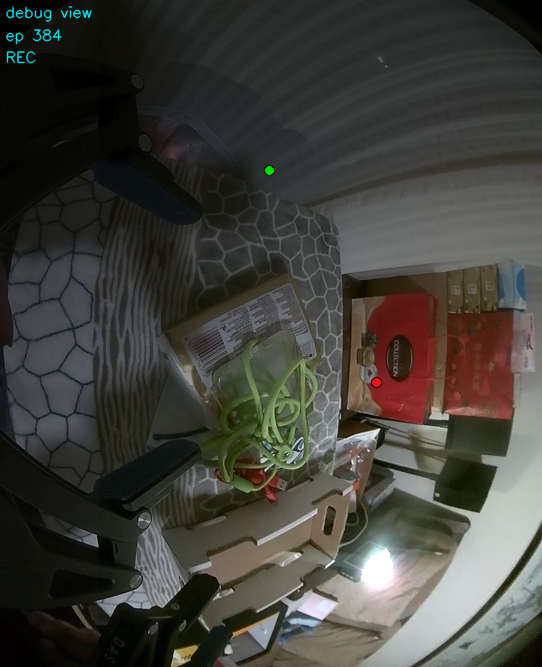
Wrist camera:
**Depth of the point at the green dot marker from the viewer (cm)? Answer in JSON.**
{"estimate_cm": 44.1}

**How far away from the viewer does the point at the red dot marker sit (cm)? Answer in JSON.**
{"estimate_cm": 64.3}

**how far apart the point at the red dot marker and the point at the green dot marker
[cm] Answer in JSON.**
{"estimate_cm": 57.6}

